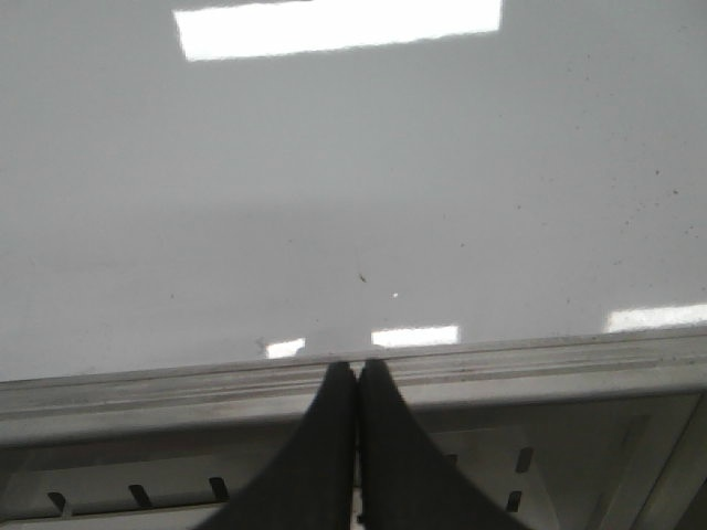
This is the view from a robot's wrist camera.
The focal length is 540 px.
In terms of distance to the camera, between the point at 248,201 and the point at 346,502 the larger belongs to the point at 248,201.
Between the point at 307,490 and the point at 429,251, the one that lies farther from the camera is the point at 429,251.
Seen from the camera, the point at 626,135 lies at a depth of 197 mm.
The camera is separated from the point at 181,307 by 191 mm.
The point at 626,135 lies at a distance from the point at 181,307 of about 171 mm.
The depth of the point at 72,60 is 194 mm.
